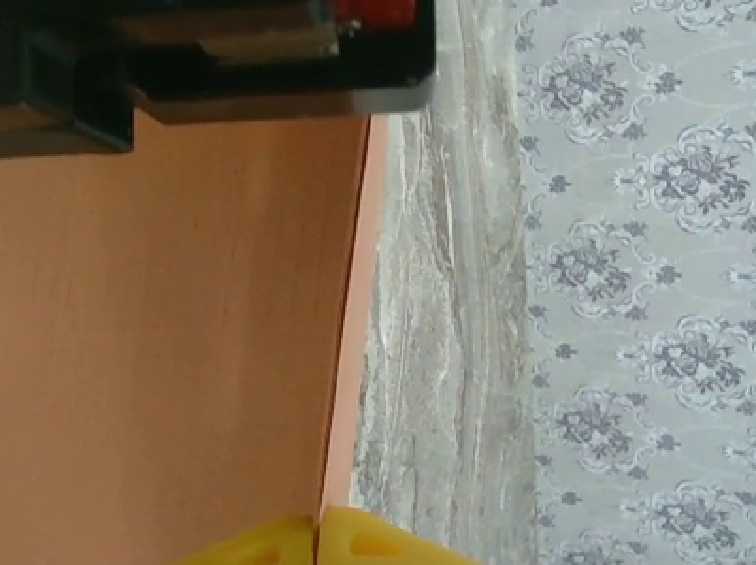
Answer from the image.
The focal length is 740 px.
State which way the box @ <0, 385> must move sideways for it to be horizontally centred in the photo.
right

Advancing 10 cm: do the gripper fingertips pass the box @ <0, 385>?
Yes.

